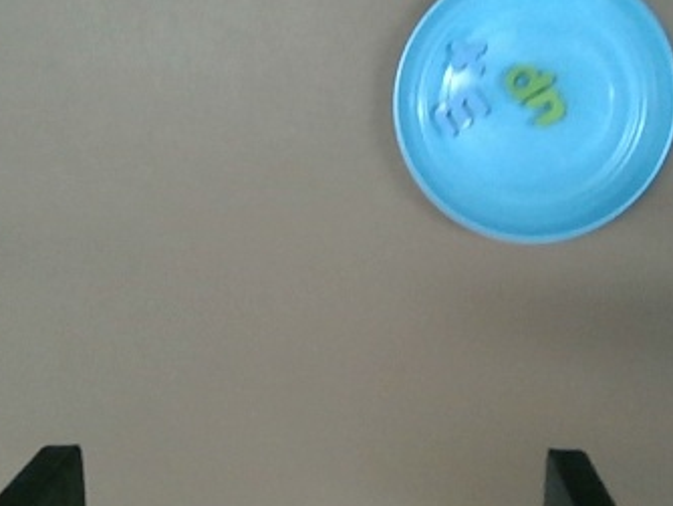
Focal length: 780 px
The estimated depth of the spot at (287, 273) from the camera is 626 mm.
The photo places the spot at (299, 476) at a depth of 659 mm.
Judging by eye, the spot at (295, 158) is 606 mm from the camera.
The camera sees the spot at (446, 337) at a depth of 616 mm.
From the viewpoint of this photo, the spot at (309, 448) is 652 mm away.
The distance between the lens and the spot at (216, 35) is 597 mm.
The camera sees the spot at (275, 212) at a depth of 618 mm.
